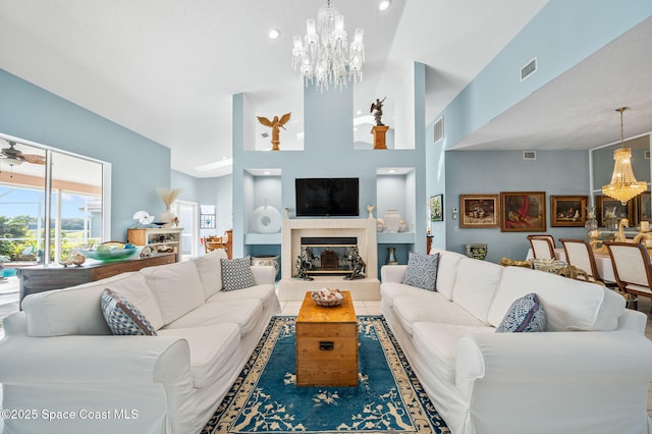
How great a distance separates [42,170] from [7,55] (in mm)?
1445

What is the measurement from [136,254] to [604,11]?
5127 mm

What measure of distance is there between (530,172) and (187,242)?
9.98 metres

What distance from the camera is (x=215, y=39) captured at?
3.55m

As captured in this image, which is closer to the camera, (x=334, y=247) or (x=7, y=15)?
(x=7, y=15)

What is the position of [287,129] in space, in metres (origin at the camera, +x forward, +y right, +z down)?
(6.91, -0.93, -2.13)

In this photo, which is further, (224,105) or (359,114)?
(359,114)

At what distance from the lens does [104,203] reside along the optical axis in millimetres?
4832

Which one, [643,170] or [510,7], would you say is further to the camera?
[643,170]

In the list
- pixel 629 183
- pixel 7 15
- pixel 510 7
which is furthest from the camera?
pixel 629 183

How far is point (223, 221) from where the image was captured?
10.0 meters

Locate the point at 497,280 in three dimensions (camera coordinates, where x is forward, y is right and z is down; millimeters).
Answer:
(2293, 1393, 517)

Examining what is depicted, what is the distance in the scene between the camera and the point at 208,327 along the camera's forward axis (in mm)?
2076

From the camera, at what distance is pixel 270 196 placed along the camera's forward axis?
6035 millimetres

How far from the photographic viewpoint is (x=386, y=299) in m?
3.25

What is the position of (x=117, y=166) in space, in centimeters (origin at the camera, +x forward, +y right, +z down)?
(499, -368, -89)

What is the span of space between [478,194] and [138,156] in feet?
22.6

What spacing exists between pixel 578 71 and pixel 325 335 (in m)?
3.41

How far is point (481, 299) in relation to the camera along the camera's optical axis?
236 cm

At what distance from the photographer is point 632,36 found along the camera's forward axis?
219 cm

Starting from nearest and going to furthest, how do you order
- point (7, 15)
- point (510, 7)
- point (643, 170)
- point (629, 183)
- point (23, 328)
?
1. point (23, 328)
2. point (7, 15)
3. point (510, 7)
4. point (629, 183)
5. point (643, 170)

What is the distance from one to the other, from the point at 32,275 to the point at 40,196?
6.29 feet

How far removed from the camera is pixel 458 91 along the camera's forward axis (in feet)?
17.1
